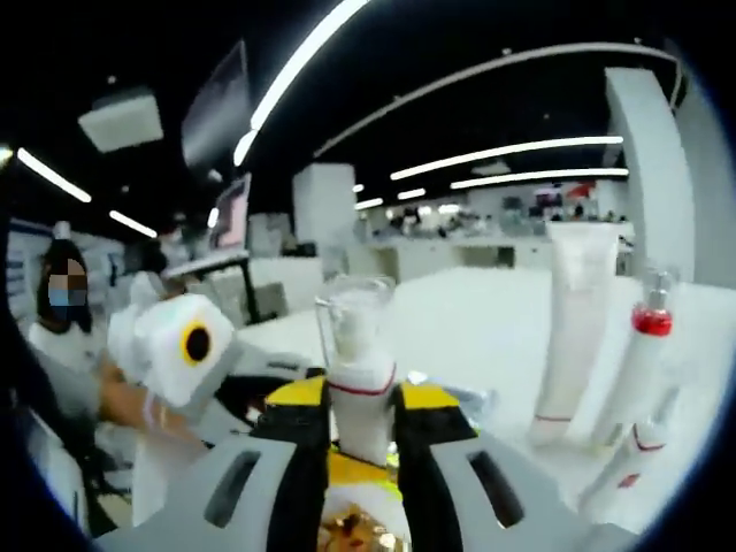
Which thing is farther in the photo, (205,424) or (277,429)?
(205,424)

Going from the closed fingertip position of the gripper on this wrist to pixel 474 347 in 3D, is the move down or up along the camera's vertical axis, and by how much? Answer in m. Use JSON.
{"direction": "down", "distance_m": 0.059}

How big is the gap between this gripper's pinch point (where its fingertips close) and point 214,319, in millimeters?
111

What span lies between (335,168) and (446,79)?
287.3cm

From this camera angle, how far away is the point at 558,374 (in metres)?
0.123

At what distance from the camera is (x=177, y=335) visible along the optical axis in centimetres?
10.4

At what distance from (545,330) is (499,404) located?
21.9 centimetres

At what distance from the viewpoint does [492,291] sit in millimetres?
618

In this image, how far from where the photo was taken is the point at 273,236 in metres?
4.802

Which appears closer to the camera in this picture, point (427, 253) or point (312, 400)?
point (312, 400)

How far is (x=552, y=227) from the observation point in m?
0.122

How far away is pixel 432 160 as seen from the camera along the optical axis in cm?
446.3

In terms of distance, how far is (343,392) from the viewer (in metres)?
0.094

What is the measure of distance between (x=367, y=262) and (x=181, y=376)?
11.711 feet

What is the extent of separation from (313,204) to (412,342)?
4288 millimetres

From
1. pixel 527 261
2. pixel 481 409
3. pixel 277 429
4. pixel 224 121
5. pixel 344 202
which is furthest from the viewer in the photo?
pixel 344 202

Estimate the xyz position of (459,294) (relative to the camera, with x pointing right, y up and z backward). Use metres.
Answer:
(0.263, -0.054, -0.641)

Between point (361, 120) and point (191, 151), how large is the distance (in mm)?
3207

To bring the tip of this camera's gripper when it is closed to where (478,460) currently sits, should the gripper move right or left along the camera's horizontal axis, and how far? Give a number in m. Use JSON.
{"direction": "right", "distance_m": 0.022}

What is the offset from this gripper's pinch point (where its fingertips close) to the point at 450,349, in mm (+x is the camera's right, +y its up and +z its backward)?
(124, -61, -231)

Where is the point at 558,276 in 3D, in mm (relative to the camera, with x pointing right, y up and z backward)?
(126, -1, -122)

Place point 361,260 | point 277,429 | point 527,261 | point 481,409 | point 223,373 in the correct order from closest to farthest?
point 277,429 → point 223,373 → point 481,409 → point 527,261 → point 361,260

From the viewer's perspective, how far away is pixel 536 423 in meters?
0.136

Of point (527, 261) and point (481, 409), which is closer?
point (481, 409)

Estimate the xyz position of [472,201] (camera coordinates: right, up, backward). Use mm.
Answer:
(2161, 1482, -4427)

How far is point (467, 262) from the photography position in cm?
269.5

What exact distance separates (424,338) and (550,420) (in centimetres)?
28.9
